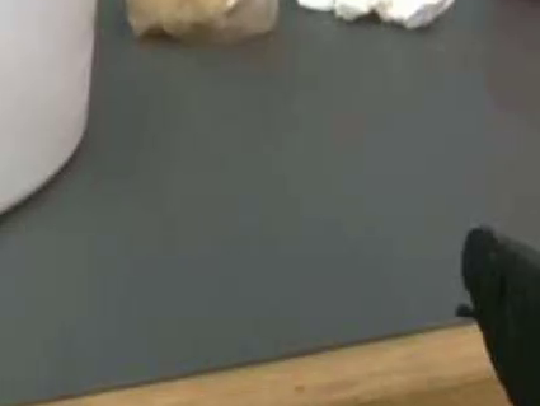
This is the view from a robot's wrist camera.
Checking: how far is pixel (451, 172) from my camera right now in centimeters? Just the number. 27.4
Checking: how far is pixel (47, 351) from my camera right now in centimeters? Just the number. 17.0
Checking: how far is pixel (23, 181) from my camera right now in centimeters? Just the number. 21.6
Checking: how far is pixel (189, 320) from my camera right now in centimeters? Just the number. 18.7
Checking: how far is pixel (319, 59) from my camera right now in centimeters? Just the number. 37.4
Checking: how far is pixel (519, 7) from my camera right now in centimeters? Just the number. 48.2
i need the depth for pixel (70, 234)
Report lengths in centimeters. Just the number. 21.7
